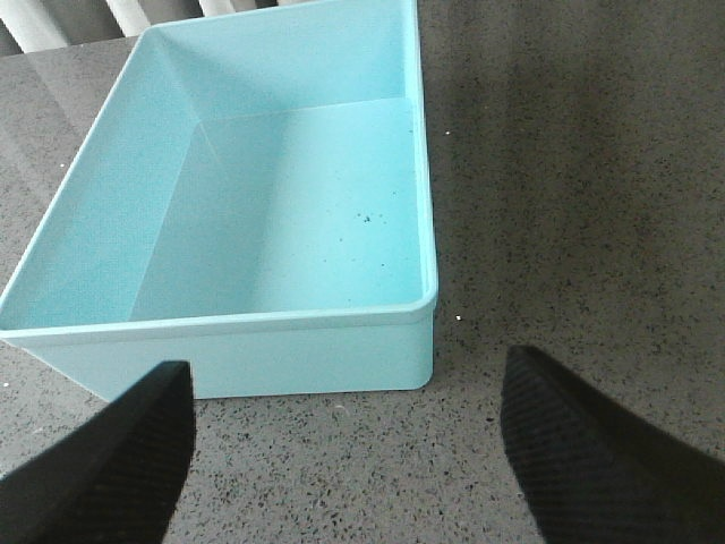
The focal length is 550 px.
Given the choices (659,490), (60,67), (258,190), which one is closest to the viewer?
(659,490)

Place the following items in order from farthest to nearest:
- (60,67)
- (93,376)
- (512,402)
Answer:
1. (60,67)
2. (93,376)
3. (512,402)

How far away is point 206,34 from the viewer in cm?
49.1

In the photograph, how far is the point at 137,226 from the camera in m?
0.434

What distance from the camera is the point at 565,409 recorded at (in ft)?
0.284

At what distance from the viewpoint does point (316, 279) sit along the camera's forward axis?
40.5 centimetres

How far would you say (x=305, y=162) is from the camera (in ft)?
1.618

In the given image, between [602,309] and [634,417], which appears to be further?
[602,309]

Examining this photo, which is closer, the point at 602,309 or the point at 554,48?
the point at 602,309

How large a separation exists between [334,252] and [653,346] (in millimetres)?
219

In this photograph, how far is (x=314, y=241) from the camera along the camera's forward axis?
1.408 feet

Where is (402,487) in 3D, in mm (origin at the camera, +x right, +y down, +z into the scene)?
(22, 133, 308)

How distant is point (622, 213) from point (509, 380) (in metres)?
0.336

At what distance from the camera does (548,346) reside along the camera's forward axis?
347mm

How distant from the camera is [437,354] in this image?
355mm

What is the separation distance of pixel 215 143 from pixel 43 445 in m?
0.292

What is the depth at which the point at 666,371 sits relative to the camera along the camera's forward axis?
0.325 m

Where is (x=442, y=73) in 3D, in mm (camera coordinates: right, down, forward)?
(78, -171, 547)

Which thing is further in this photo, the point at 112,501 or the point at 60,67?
the point at 60,67

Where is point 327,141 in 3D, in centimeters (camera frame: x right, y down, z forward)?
(-3.2, -9.7, 50.8)

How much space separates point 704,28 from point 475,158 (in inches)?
10.31

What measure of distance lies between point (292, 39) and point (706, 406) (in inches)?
16.24

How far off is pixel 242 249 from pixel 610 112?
0.325m
